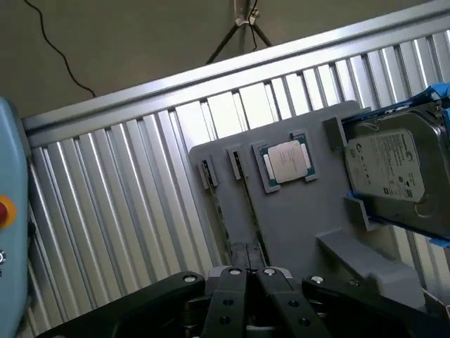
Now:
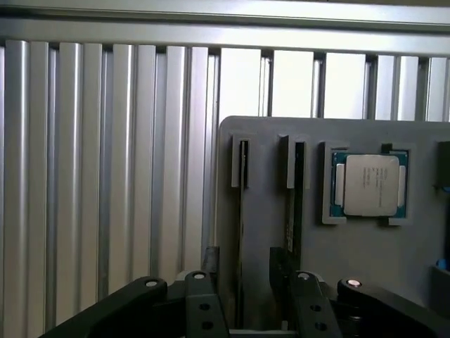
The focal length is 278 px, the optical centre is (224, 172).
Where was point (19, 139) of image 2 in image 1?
[73, 200]
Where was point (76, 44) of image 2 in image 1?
[88, 133]
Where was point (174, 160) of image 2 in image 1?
[168, 183]
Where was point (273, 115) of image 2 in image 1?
[219, 137]
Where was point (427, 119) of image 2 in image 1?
[314, 109]
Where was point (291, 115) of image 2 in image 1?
[230, 134]
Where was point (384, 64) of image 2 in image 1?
[277, 84]
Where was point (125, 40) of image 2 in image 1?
[116, 121]
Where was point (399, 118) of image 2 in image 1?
[297, 114]
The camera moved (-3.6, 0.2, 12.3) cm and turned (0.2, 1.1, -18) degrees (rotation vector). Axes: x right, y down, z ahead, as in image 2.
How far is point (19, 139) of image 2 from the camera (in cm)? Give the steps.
In image 1: (73, 200)
Lens distortion: small
Corrected for the turn = (73, 200) rotated by (-0.2, -1.1, 18) degrees = (65, 152)
Parallax in x = 65 - 19 = 46 px
Pixels from centre = 65 - 224 = -159 px
Depth = (focal length * move right - pixels from centre * move ahead) / parallax = (278 * (-3.6) - (-159) * 12.3) / 46 = (-1000.8 - (-1955.7)) / 46 = 954.9 / 46 = 20.8 cm
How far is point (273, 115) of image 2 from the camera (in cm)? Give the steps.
In image 1: (219, 137)
Lens distortion: small
Corrected for the turn = (219, 137) rotated by (-0.2, -1.1, 18) degrees = (225, 137)
Parallax in x = 225 - 273 = -48 px
Pixels from centre = 225 - 224 = 1 px
Depth = (focal length * move right - pixels from centre * move ahead) / parallax = (278 * (-3.6) - 1 * 12.3) / (-48) = (-1000.8 - 12.3) / (-48) = -1013.1 / (-48) = 21.1 cm
